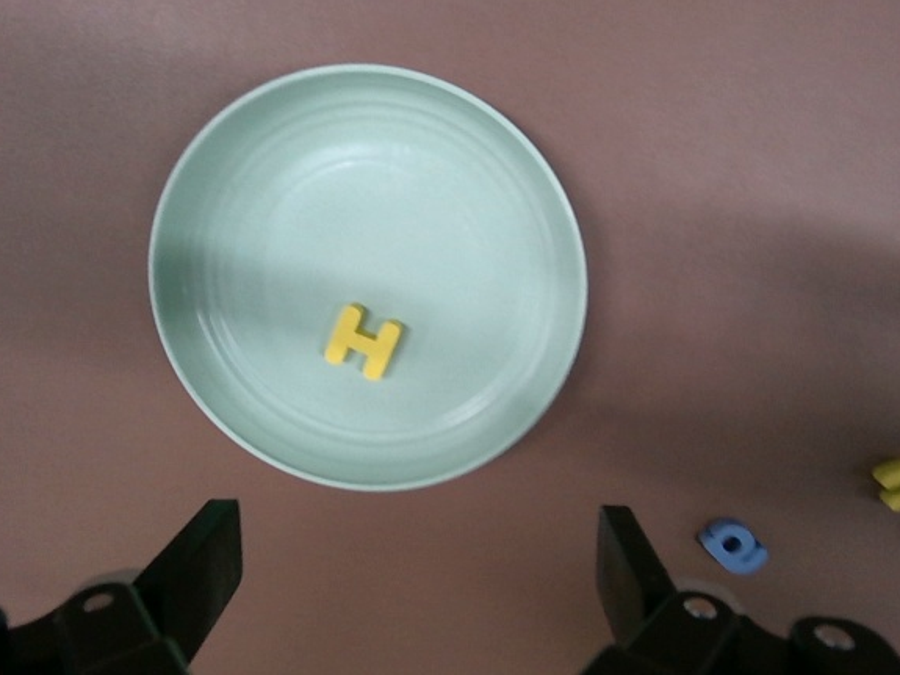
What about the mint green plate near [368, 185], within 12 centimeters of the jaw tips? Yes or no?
No
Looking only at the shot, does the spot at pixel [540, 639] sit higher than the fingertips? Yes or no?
No
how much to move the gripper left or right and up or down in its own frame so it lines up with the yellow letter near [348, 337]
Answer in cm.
Left by 4.4 centimeters; up by 3.5 centimeters
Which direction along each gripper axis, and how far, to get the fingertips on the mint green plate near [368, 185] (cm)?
Left by 3.2 centimeters; up by 10.8 centimeters; forward by 13.1 centimeters
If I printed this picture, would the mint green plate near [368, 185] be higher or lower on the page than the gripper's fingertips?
Higher
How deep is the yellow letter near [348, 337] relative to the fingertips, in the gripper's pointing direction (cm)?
13.5 centimeters
